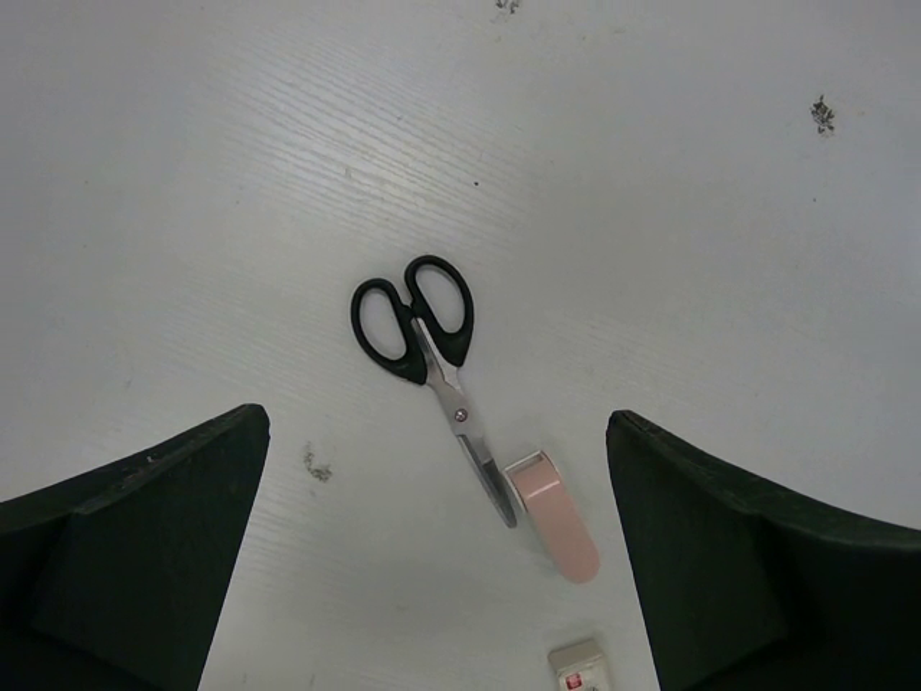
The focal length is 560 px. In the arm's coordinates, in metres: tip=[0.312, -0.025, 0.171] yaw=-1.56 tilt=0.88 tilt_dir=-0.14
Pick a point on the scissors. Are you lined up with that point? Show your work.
Scissors: pixel (433, 359)
Where the gripper would land if it went straight down: (396, 382)
Error right in the picture ≈ 0.019 m
Error up in the picture ≈ 0.013 m
Picture right, in the arm's axes = (cos(yaw), sin(yaw)) = (cos(-1.56), sin(-1.56)) = (0.011, -1.000)
Picture up, in the arm's axes = (-sin(yaw), cos(yaw)) = (1.000, 0.011)
Move = error right × picture right + error up × picture up = 0.019 × (0.011, -1.000) + 0.013 × (1.000, 0.011) = (0.013, -0.019) m
Goal = tip + move = (0.312, -0.025) + (0.013, -0.019) = (0.325, -0.044) m
Distance to move = √(0.013² + (-0.019)²) = 0.023 m
Lined up (within 0.02 m)? 0.023 ≥ 0.02, so no
